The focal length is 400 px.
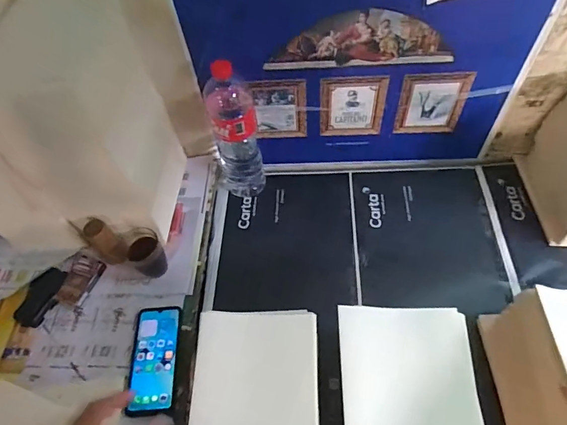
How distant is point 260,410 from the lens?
52.3 cm

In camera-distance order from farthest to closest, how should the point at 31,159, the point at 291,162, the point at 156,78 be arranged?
the point at 291,162 → the point at 156,78 → the point at 31,159

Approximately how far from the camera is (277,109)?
822mm

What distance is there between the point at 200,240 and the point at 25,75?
0.407m

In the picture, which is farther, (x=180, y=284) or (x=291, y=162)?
(x=291, y=162)

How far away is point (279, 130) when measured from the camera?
0.862 m

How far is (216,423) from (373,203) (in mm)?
549

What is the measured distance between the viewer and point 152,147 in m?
0.774

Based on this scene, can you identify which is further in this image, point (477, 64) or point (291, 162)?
point (291, 162)

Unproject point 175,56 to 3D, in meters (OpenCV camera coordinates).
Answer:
(-0.217, -0.316, 0.807)

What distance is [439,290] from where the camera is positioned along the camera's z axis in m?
0.765

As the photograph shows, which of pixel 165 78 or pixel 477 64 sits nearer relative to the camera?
pixel 477 64

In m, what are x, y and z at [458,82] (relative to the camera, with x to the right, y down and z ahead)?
(0.331, -0.245, 0.754)

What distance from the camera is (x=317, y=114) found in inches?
32.96

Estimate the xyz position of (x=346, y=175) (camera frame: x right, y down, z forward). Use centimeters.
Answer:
(14.6, -8.6, 93.2)

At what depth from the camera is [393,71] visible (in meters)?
0.742

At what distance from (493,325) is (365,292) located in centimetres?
22.1

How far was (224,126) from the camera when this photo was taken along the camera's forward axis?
73.7 cm

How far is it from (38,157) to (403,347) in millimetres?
674

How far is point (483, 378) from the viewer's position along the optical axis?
0.663 m

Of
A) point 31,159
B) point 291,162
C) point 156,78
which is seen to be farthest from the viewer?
point 291,162

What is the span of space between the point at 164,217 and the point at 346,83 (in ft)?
1.482

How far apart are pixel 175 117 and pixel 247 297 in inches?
17.01
